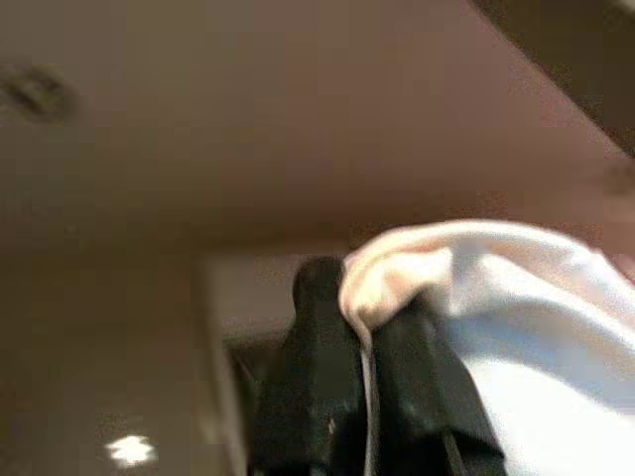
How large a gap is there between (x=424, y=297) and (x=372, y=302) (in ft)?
0.04

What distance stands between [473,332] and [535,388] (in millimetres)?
16

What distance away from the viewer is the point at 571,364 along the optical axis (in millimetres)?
83

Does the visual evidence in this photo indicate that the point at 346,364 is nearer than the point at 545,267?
Yes

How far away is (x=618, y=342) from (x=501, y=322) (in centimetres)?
2.2

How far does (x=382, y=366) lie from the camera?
0.06m

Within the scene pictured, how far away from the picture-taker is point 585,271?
8.6 centimetres

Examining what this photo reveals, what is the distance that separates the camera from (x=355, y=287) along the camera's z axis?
0.07 meters

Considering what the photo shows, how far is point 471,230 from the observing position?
0.08 metres

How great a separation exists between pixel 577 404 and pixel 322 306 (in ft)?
0.19

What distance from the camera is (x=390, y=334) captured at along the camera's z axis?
66mm

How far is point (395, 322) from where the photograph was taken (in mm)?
68

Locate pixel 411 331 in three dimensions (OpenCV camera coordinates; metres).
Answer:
(0.015, 0.015, 0.066)

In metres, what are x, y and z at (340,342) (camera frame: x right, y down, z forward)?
(0.003, 0.017, 0.064)

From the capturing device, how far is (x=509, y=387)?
0.266 feet

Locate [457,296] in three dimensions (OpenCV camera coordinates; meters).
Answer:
(0.027, 0.012, 0.079)

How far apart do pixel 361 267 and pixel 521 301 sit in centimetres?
3.3

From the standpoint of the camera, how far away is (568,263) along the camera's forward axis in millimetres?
86
